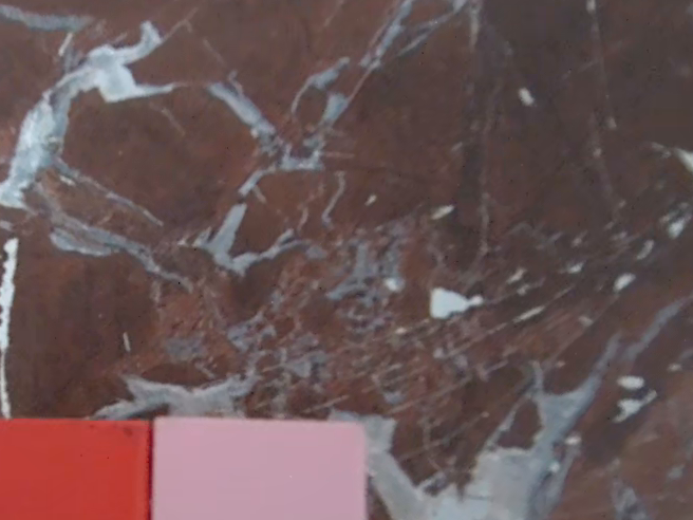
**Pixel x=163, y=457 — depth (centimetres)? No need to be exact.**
About 10 cm

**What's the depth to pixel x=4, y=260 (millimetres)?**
About 123 mm

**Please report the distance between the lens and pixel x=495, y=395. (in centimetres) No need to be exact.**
About 14 cm

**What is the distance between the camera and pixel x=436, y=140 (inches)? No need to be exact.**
About 6 in

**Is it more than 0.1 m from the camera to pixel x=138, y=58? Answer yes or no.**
Yes

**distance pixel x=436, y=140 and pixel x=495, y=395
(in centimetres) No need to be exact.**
About 4 cm

